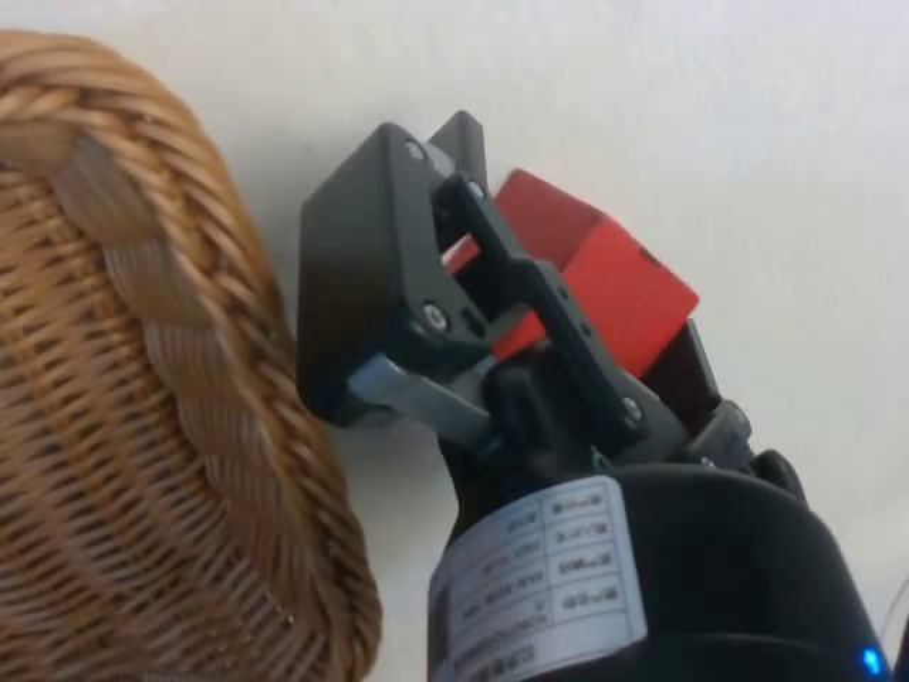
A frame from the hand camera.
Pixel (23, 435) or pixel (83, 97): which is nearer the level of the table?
Pixel (23, 435)

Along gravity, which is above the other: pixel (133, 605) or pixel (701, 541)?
Pixel (701, 541)

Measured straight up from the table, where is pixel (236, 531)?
0.021 m

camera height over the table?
0.232 m

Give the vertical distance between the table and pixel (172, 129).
0.066 m

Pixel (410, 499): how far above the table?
0.000 m

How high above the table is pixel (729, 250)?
0.000 m

